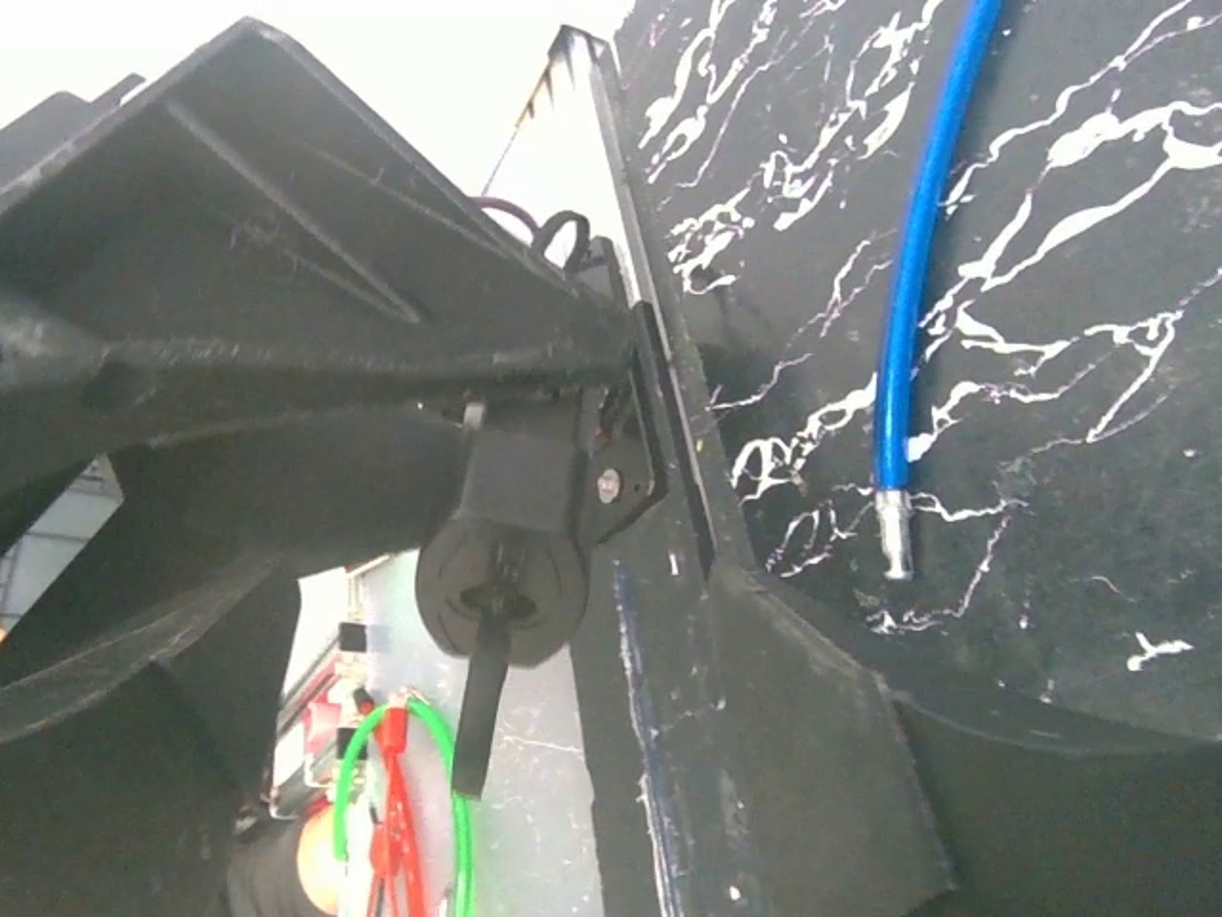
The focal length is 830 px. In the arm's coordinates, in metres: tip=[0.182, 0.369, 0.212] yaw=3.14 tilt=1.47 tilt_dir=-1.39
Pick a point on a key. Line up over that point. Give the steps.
Key: pixel (501, 583)
Spot straight below the gripper: (1092, 679)
Error right in the picture ≈ 0.015 m, ignoring height (the point only appears left of the landing spot because of the viewpoint)
Error up in the picture ≈ -0.009 m, ignoring height (the point only appears above the landing spot because of the viewpoint)
Picture right, in the arm's axes = (cos(yaw), sin(yaw)) = (cos(3.14), sin(3.14)) = (-1.000, 0.002)
Picture up, in the arm's axes = (-sin(yaw), cos(yaw)) = (-0.002, -1.000)
Move = error right · picture right + error up · picture up = 0.015 · (-1.000, 0.002) + (-0.009) · (-0.002, -1.000) = (-0.015, 0.009) m
New position = tip + move = (0.182, 0.369) + (-0.015, 0.009) = (0.167, 0.378) m
Distance to move = √((-0.015)² + 0.009²) = 0.017 m
Lined up to begin with (within 0.02 m)? 0.017 < 0.02, so yes
